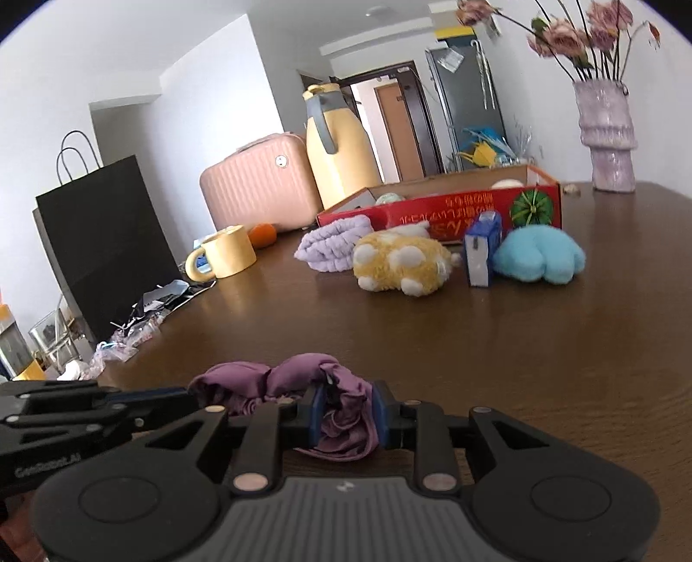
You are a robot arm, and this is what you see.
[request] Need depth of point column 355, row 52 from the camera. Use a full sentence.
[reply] The range from the camera to point column 355, row 52 is 3.66 m.
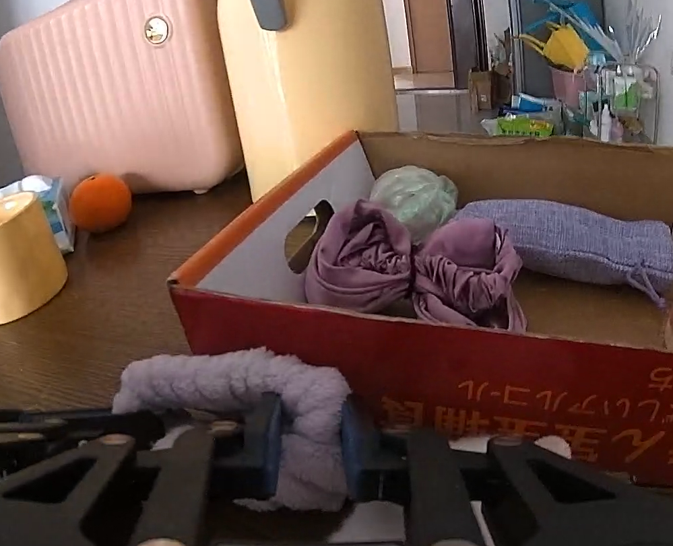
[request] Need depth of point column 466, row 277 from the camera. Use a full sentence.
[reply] The range from the camera to point column 466, row 277 is 0.23 m.
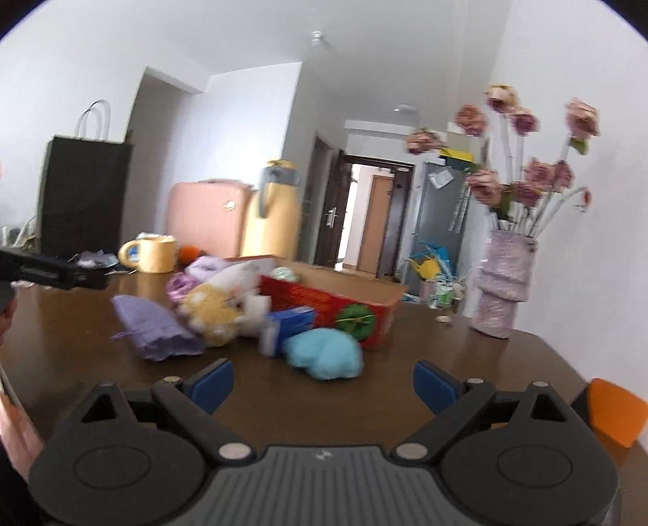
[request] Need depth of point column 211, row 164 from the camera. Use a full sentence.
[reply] The range from the camera to point column 211, row 164 is 3.19 m.
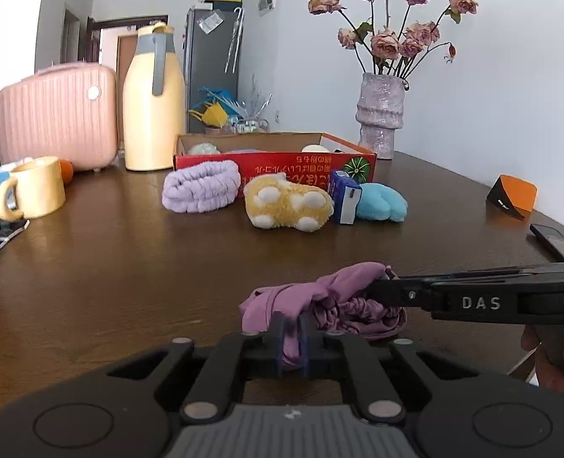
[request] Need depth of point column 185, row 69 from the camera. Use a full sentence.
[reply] The range from the camera to point column 185, row 69 is 2.84 m.
